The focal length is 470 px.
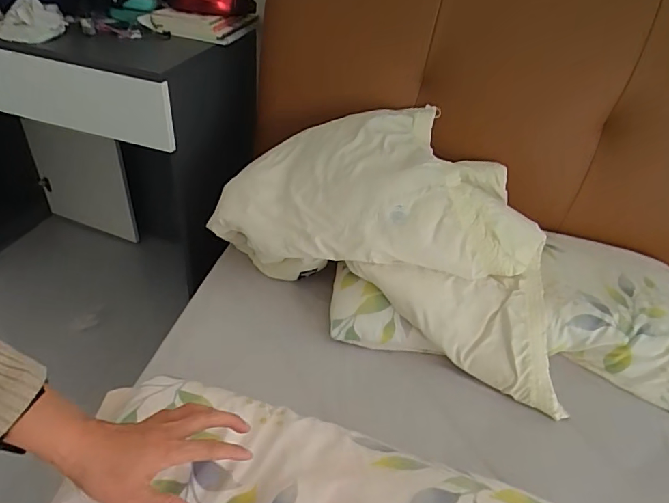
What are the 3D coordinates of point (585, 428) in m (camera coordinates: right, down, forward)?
(0.396, 0.280, 0.739)

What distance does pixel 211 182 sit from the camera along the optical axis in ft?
4.704

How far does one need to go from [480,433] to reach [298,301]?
0.385 meters

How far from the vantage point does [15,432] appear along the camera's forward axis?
370 mm

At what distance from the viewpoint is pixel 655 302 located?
0.849 metres

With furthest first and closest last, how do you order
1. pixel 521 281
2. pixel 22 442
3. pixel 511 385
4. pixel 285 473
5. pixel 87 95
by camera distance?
pixel 87 95
pixel 521 281
pixel 511 385
pixel 285 473
pixel 22 442

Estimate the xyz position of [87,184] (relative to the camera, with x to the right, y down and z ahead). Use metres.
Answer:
(-0.873, -0.235, 1.657)

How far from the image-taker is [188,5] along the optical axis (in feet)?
3.545

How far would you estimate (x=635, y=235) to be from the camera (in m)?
0.966

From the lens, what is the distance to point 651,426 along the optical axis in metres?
0.752

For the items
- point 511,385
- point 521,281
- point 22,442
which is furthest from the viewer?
point 521,281

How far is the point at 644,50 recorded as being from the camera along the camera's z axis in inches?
34.30

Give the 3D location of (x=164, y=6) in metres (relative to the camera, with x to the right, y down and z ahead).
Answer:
(-0.394, -0.568, 1.088)

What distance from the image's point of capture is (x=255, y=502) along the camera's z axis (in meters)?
0.489

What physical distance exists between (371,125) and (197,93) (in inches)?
18.45

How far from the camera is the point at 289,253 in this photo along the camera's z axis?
2.753 ft

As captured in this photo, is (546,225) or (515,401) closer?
(515,401)

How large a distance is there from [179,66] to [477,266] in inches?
30.01

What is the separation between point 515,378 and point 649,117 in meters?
0.584

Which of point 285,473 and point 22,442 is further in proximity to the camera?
point 285,473

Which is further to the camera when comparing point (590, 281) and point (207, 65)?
point (207, 65)

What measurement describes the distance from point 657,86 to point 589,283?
1.295ft

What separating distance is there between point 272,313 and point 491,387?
40.1 cm
